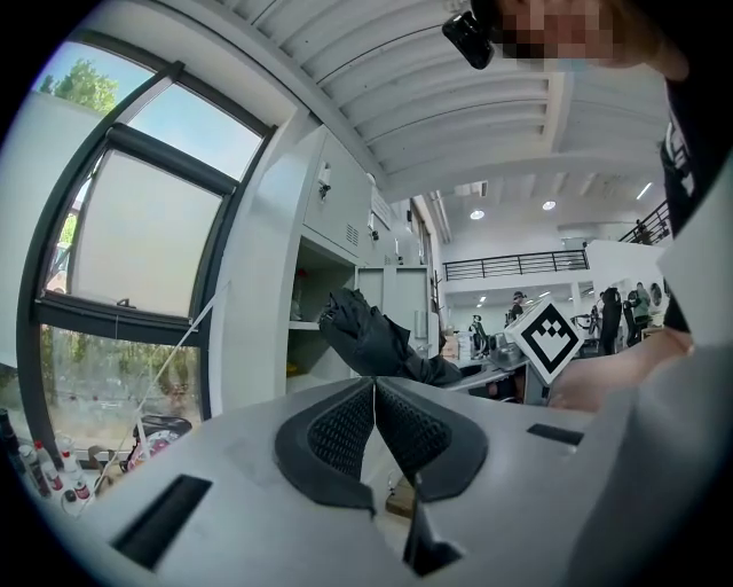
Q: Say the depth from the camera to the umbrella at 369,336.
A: ~0.194 metres
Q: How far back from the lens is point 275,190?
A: ~0.498 metres
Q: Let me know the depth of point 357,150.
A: ~1.330 metres
